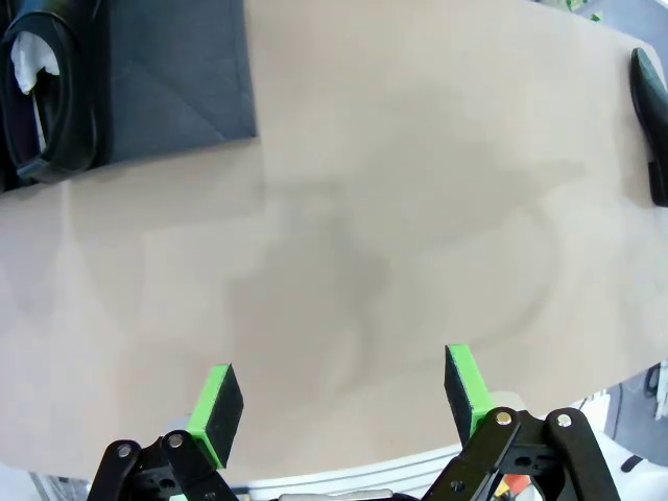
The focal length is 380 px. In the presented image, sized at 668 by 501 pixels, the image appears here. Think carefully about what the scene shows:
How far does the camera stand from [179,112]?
0.29 m

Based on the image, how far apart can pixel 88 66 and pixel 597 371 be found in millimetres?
729

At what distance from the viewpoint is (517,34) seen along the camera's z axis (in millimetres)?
404

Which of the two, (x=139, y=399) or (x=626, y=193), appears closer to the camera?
(x=139, y=399)

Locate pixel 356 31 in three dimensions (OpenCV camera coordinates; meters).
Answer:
(0.024, -0.252, 0.375)

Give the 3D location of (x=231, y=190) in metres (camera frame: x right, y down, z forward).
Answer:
(-0.106, -0.067, 0.371)

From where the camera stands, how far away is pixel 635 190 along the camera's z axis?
45.6cm

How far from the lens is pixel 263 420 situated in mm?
397

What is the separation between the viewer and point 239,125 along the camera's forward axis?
1.010ft

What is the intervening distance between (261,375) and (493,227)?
31.3 cm

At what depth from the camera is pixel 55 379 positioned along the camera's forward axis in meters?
0.35

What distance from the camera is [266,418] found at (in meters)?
0.40

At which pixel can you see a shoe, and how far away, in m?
(52,94), 0.229 m

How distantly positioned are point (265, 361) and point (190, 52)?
31.5cm

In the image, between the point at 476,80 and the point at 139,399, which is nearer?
the point at 139,399

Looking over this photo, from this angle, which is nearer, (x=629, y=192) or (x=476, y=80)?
(x=476, y=80)

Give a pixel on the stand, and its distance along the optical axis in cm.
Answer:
(179, 73), 28.3 cm

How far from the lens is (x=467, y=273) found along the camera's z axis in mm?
419

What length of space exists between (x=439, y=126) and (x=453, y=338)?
0.802 feet
